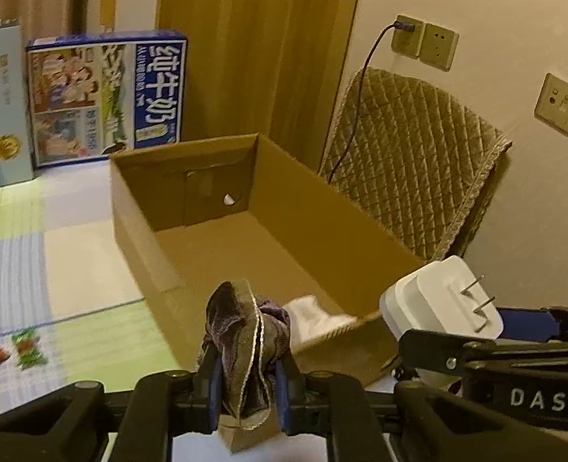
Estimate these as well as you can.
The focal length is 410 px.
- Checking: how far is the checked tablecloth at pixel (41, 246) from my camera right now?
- 488 millimeters.
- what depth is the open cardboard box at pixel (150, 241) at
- 356 millimeters.
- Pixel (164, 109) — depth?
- 705 millimeters.
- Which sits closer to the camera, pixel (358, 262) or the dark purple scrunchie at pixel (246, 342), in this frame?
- The dark purple scrunchie at pixel (246, 342).
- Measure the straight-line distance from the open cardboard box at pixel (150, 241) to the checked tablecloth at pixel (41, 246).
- 245 millimeters.
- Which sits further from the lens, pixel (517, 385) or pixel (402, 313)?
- Pixel (402, 313).
